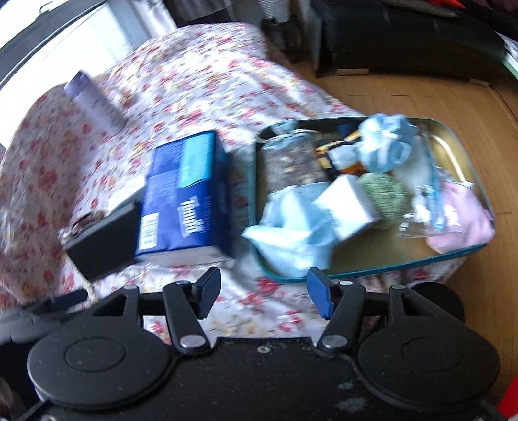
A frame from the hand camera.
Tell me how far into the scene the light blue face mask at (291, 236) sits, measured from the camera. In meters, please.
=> About 0.213 meters.
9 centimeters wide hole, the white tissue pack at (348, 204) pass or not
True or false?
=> True.
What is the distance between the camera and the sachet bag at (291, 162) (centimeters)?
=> About 27.9 centimeters.
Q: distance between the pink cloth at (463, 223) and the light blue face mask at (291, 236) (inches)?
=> About 7.5 inches.
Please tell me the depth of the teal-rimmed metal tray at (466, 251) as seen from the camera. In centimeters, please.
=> About 19.8 centimeters.
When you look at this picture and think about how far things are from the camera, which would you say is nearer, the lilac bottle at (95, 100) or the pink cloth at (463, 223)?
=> The pink cloth.
